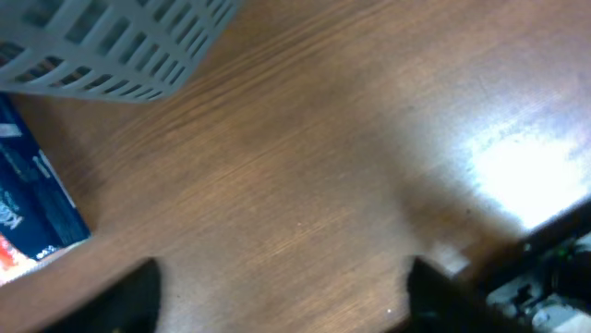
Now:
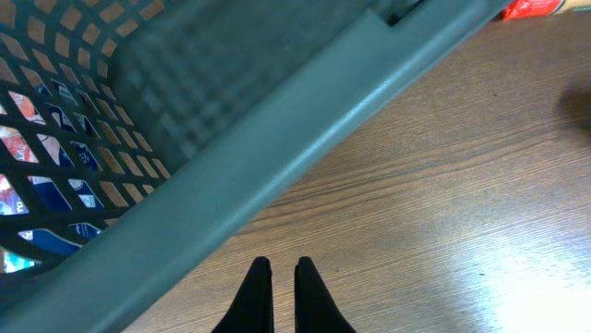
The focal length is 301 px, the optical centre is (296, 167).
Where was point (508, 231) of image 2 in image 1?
[429, 63]
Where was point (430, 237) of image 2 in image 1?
[360, 85]
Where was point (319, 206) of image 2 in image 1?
[249, 81]
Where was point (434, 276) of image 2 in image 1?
[369, 119]
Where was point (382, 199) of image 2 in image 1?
[308, 59]
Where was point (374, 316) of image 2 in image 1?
[322, 169]
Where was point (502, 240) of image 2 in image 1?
[425, 72]
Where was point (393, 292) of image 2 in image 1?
[335, 143]
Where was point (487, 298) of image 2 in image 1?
[418, 127]
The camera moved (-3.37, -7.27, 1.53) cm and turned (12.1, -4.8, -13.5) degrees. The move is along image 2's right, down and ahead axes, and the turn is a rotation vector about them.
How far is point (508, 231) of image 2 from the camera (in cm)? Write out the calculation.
In image 1: (429, 63)
Lens distortion: small
Without the rotation = (429, 63) rotated by (-12.1, 4.8, 13.5) degrees = (468, 163)
Disparity in y = 163 - 231 = -68 px
Pixels from centre = 163 - 167 = -4 px
Depth = (focal length * move down - pixels from centre * move ahead) / disparity = (301 * (-7.27) - (-4) * 1.53) / (-68) = (-2188.27 - (-6.12)) / (-68) = -2182.15 / (-68) = 32.1 cm
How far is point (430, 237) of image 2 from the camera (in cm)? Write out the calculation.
In image 1: (360, 85)
Lens distortion: small
Without the rotation = (360, 85) rotated by (-12.1, 4.8, 13.5) degrees = (395, 169)
Disparity in y = 169 - 237 = -68 px
Pixels from centre = 169 - 167 = 2 px
Depth = (focal length * move down - pixels from centre * move ahead) / disparity = (301 * (-7.27) - 2 * 1.53) / (-68) = (-2188.27 - 3.06) / (-68) = -2191.33 / (-68) = 32.2 cm
